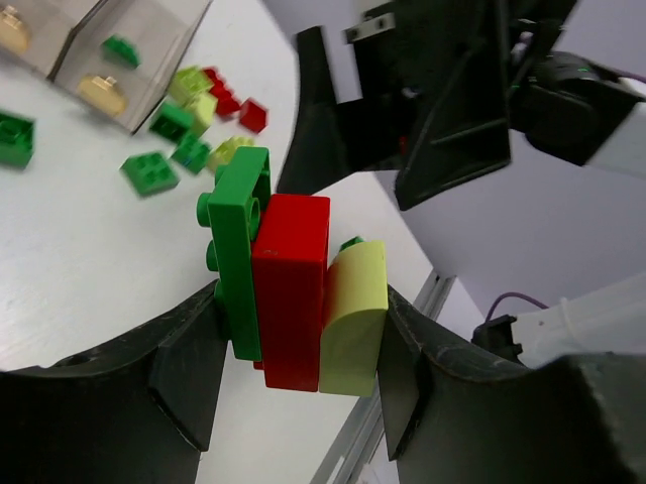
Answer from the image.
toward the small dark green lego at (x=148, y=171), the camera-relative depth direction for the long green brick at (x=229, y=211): farther
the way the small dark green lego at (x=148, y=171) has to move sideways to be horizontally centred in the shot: right.
